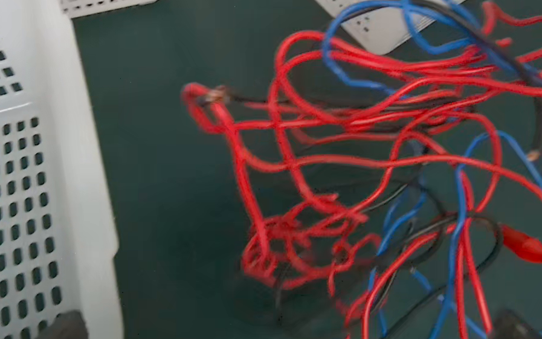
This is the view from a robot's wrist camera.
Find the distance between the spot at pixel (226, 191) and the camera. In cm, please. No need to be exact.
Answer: 31 centimeters.
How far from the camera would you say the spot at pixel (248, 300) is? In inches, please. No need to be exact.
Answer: Roughly 11 inches from the viewpoint.
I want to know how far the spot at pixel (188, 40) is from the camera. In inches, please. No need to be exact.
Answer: I'd say 14 inches.
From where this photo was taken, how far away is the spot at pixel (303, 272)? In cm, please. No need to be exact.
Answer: I'd estimate 29 centimeters.
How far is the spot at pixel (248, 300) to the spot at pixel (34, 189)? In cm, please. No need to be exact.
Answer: Straight line: 17 centimeters.
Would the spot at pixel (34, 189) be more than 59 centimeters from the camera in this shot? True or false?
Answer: False.
